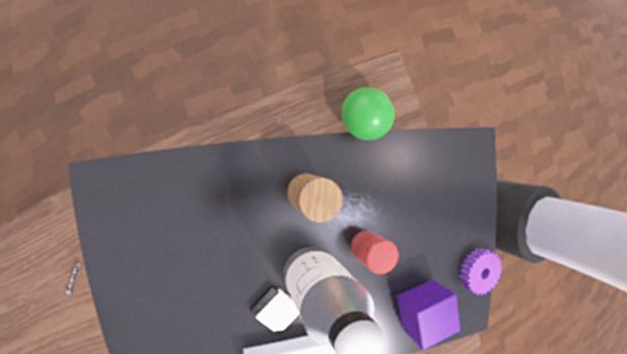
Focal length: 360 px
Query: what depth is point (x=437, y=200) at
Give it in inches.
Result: From the viewpoint of this photo, point (x=437, y=200) is 13.1 in away.
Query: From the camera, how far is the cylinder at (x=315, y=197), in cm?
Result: Relative to the camera, the cylinder at (x=315, y=197) sits at a depth of 24.9 cm.
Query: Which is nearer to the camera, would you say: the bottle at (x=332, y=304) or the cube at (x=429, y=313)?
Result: Of the bottle at (x=332, y=304) and the cube at (x=429, y=313), the camera is closer to the bottle.
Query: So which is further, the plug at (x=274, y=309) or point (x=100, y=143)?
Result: Of the plug at (x=274, y=309) and point (x=100, y=143), the camera is farther from point (x=100, y=143).
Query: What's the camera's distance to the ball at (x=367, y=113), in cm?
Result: The ball at (x=367, y=113) sits 26.5 cm from the camera.
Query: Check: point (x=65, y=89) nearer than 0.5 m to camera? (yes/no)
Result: no
